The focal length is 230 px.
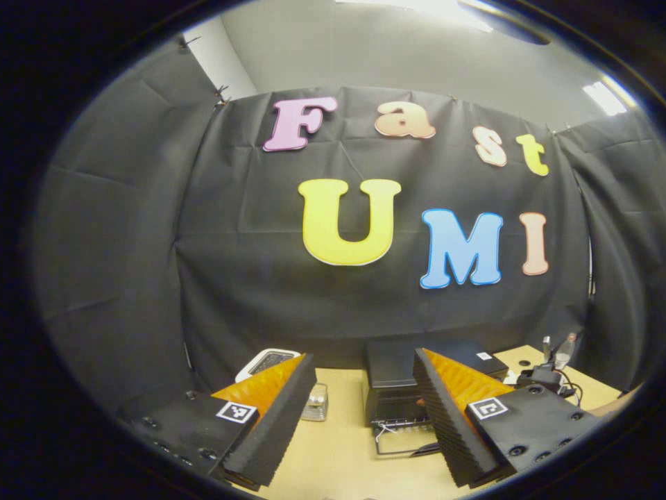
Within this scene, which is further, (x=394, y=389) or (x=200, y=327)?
(x=200, y=327)

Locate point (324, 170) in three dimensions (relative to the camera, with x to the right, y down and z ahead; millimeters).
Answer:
(-38, -330, 767)

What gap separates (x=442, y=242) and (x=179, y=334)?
3.574ft

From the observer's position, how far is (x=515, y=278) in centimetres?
68.4

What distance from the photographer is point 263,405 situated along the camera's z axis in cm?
7.6

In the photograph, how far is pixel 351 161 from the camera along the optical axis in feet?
2.500

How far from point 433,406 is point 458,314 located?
2.539ft

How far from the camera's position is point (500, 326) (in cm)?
68.0

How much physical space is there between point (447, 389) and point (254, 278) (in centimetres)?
75.5

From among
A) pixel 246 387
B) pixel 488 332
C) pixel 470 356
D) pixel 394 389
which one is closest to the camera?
pixel 246 387

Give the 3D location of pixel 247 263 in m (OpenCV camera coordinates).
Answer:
(-0.310, 0.053, 0.757)

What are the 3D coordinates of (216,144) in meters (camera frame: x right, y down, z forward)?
(-0.541, -0.530, 0.791)

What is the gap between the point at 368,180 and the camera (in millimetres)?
753

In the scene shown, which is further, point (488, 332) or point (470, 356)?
point (488, 332)

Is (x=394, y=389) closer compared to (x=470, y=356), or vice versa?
(x=394, y=389)

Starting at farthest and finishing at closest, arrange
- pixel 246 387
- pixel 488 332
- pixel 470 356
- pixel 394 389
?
1. pixel 488 332
2. pixel 470 356
3. pixel 394 389
4. pixel 246 387

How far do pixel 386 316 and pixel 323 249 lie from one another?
0.339m

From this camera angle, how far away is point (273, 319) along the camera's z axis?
0.749 metres

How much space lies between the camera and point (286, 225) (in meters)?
0.759

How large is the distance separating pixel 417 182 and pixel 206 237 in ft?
2.730

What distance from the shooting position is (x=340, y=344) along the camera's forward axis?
28.92 inches

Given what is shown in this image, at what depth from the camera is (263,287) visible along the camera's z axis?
752 millimetres

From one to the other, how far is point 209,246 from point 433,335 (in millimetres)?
928
